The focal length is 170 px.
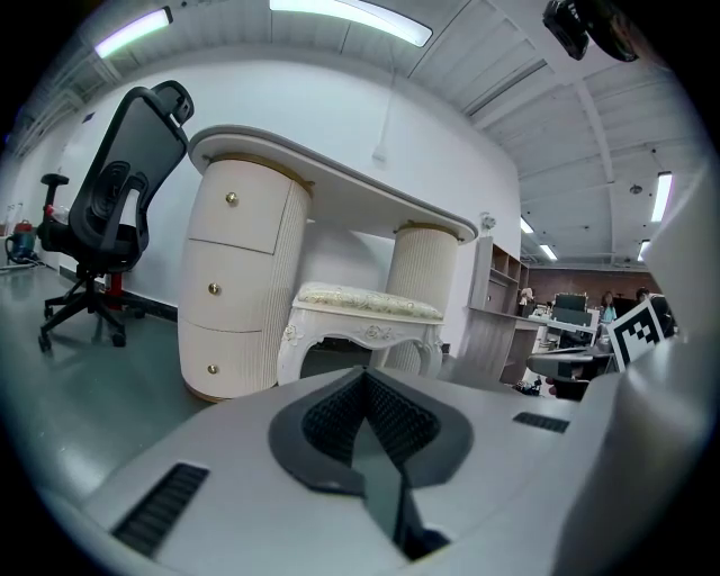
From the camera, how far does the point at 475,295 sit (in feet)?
4.593

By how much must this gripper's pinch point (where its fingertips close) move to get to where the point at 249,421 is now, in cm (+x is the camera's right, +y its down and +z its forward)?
(-5.3, 0.2, -5.9)

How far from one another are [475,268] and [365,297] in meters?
1.554

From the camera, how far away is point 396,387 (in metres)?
0.081

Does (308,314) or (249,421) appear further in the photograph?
(308,314)

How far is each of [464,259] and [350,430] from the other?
1.641 metres

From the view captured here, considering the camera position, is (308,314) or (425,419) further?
(308,314)

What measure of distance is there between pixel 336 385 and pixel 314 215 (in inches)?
28.35

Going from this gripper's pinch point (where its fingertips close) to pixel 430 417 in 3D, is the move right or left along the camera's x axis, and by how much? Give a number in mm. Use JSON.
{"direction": "right", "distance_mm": 21}

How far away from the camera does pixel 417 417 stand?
62 millimetres

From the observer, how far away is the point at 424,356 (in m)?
0.376

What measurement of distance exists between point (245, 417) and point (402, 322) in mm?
320

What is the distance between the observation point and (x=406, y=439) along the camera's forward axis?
2.60 inches

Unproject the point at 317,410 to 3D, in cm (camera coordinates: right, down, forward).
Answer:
(-1.9, 5.6, 6.6)

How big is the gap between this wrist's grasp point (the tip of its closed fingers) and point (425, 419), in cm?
5.5

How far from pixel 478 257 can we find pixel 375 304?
5.168ft

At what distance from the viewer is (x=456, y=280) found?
138.1cm

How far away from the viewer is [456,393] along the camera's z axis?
0.075 metres

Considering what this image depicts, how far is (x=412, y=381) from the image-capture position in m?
0.092

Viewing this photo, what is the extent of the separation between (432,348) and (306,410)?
0.371 meters

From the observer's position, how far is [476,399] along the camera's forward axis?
0.212ft

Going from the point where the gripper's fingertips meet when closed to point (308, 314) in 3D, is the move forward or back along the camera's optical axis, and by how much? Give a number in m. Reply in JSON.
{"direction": "forward", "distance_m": 0.171}

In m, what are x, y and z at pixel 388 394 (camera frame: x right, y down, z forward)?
(0.015, 0.058, 0.081)

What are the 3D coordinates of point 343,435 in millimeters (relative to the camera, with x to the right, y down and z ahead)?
(-10, 89, 81)
